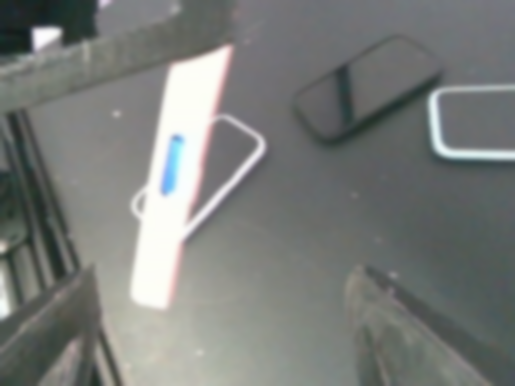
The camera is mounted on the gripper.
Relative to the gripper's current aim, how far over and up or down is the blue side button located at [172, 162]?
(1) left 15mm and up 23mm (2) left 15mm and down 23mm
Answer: (1)
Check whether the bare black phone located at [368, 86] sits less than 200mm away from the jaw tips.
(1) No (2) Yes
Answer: (1)
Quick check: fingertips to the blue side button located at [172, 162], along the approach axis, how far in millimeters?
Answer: 24mm.
